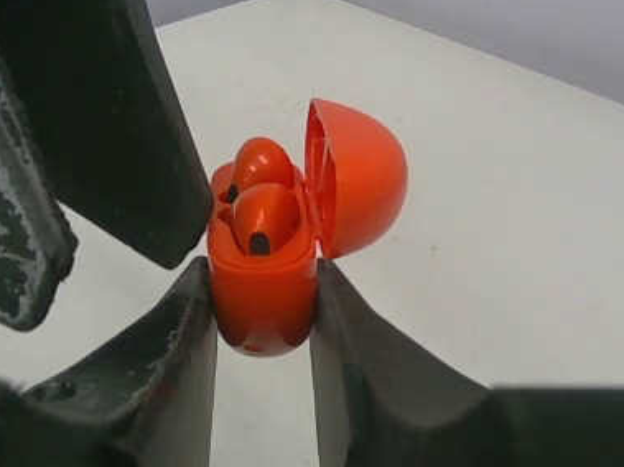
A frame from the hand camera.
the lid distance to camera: 11.2 centimetres.
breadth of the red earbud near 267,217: 1.3 centimetres.
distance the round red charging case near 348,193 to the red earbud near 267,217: 1.7 centimetres.
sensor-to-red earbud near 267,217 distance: 11.8 centimetres.
